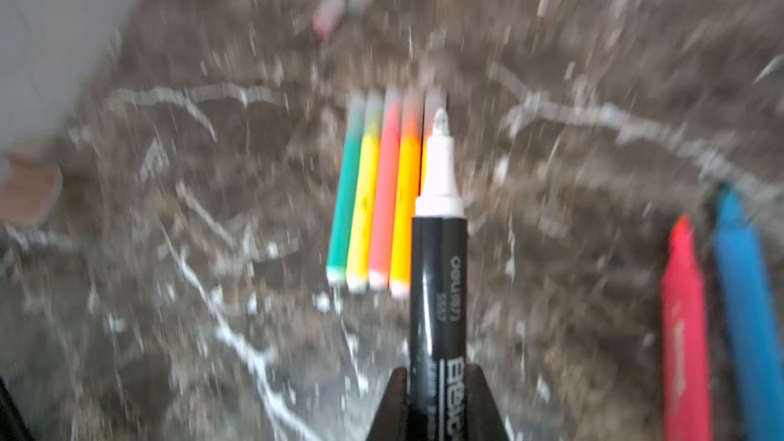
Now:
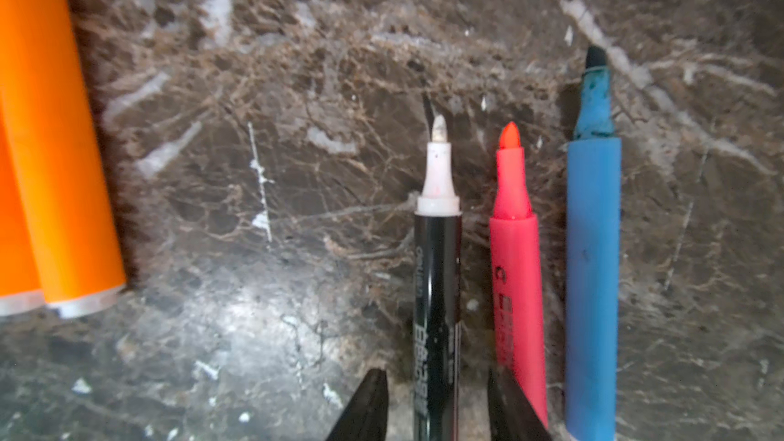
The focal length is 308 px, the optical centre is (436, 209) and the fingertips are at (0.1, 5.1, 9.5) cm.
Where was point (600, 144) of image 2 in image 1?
[740, 234]
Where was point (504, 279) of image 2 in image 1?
[673, 313]
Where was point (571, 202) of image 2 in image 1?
[722, 273]
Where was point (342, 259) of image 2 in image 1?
[555, 293]
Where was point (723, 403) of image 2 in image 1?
out of view
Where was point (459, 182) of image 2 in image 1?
[633, 254]
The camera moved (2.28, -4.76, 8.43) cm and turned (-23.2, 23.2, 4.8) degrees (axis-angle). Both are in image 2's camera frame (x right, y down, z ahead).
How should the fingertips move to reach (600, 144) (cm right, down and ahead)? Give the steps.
Match in image 1: (740, 234)
Lens distortion: small, but non-square pixels can throw off triangulation
Depth ≈ 8.9 cm
Right of the camera = (x − centre x) × depth / focal length = (600 − 436) × 8.9 / 308 = 4.7 cm
Down from the camera = (y − centre y) × depth / focal length = (144 − 209) × 8.9 / 308 = -1.9 cm
Offset = (right, down, depth) − fingertips = (4.7, -1.9, 8.9) − (0.1, 5.1, 9.5) = (4.6, -7.0, -0.6) cm
Is that point where the fingertips would close? no
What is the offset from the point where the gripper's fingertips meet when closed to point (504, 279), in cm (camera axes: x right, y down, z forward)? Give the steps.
Match in image 1: (673, 313)
Lens distortion: small
Without the rotation = (673, 313) rotated by (23.2, -23.2, -4.8) degrees = (511, 165)
Shift in y = 165 − 279 = -114 px
Pixels from centre = 165 − 209 = -44 px
Depth = (focal length × move down − pixels from centre × move ahead) / shift = (308 × (-4.76) − (-44) × 8.43) / (-114) = (-1466.08 − (-370.92)) / (-114) = -1095.16 / (-114) = 9.6 cm
Right of the camera ≈ 2.1 cm
Down from the camera ≈ 2.0 cm
Offset = (right, down, depth) − fingertips = (2.1, 2.0, 9.6) − (0.1, 5.1, 9.5) = (2.0, -3.1, 0.1) cm
Is that point where the fingertips would close? no
